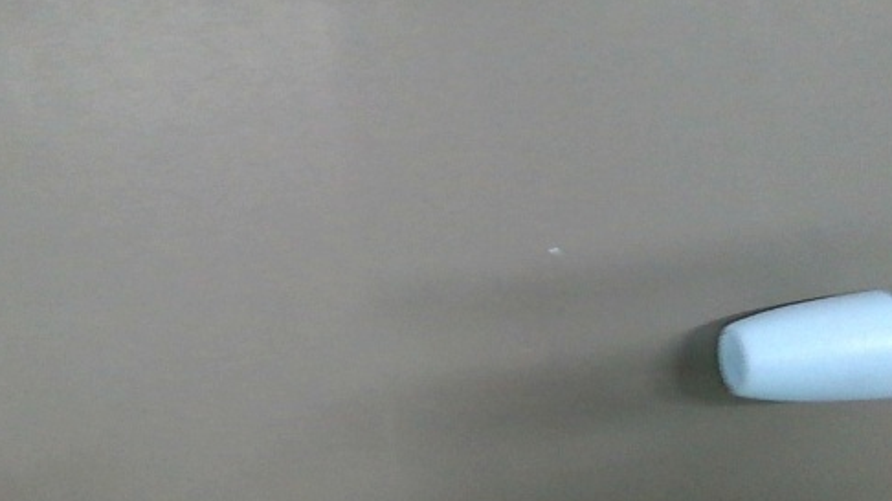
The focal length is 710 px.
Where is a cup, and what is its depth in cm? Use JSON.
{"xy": [821, 345], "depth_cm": 48.2}
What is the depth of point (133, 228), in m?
0.506
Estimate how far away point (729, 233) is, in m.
0.523
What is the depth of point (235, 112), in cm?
48.8
